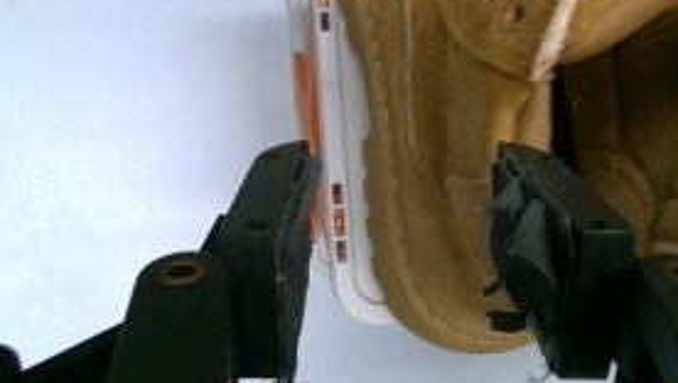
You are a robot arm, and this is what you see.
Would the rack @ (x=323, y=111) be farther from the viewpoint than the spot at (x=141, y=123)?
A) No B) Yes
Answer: A)
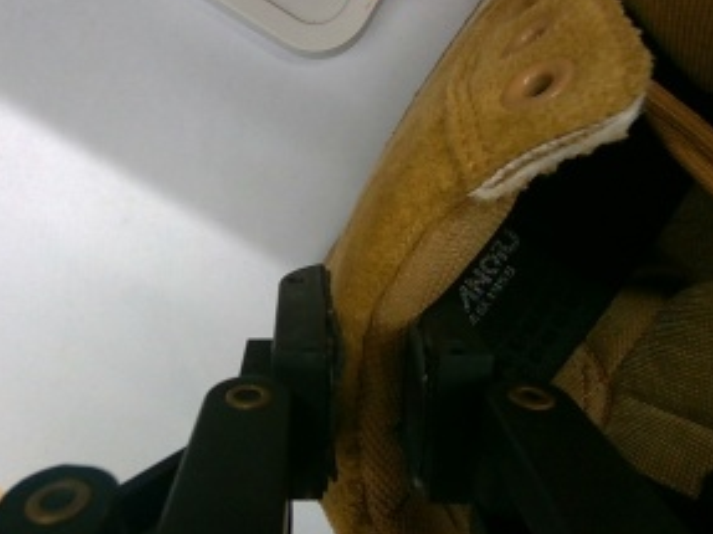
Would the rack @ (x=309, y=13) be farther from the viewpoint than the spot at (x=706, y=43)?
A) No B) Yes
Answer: B)
